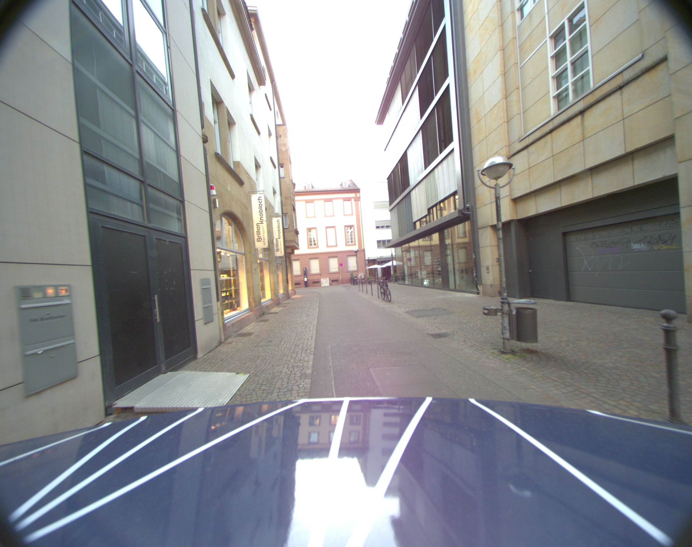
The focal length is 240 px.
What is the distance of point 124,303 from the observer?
10.5 feet

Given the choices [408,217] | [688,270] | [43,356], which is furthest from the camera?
[408,217]

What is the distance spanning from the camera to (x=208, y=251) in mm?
5699

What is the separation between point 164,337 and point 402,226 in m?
19.7

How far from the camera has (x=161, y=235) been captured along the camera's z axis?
4527 millimetres

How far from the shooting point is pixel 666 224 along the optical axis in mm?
5656

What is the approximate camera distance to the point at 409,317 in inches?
349

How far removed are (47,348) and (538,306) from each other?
11372 millimetres

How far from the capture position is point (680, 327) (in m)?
5.15

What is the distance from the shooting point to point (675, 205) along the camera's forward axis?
5239mm

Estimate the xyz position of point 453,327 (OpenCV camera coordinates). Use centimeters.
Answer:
(303, 146, 697)

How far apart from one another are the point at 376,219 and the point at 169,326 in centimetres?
3360

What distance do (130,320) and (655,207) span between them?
10.7 m

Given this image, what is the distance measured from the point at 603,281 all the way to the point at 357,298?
37.2 ft

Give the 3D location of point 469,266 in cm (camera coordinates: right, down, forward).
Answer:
(713, -55, 1424)

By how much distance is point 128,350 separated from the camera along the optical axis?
325cm

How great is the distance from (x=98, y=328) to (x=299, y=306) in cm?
1097

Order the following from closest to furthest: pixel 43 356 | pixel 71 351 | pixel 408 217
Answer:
pixel 43 356 → pixel 71 351 → pixel 408 217

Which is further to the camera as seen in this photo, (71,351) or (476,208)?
(476,208)

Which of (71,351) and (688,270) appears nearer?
(71,351)

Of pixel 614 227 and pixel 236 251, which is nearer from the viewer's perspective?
pixel 614 227

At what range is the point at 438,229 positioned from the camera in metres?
14.5

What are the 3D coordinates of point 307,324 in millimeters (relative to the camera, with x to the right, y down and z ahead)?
(-1388, 1670, 8473)
